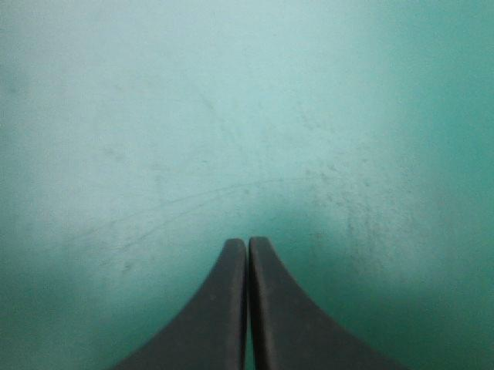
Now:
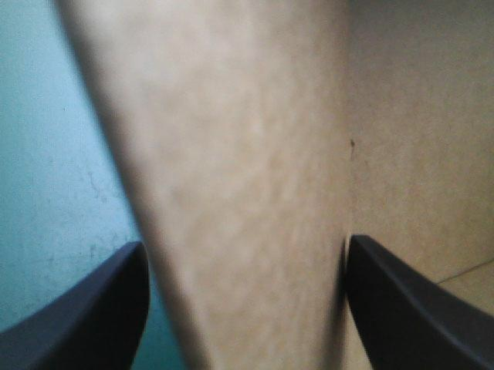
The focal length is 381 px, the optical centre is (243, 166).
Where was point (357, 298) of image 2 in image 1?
on the gripper
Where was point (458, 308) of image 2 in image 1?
on the gripper
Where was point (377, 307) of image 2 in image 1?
on the gripper
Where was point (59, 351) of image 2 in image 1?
on the gripper
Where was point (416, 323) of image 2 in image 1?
on the gripper
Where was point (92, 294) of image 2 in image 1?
on the gripper
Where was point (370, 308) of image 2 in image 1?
on the gripper
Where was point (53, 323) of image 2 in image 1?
on the gripper
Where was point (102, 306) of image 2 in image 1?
on the gripper
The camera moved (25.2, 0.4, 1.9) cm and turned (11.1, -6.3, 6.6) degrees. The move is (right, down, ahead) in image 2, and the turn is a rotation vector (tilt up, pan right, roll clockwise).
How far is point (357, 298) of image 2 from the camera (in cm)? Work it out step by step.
Match in image 1: it moves with the camera, so can't triangulate
Depth by eye ~ 10.9 cm
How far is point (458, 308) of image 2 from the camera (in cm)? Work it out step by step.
Match in image 1: it moves with the camera, so can't triangulate
Depth by eye ~ 7.7 cm
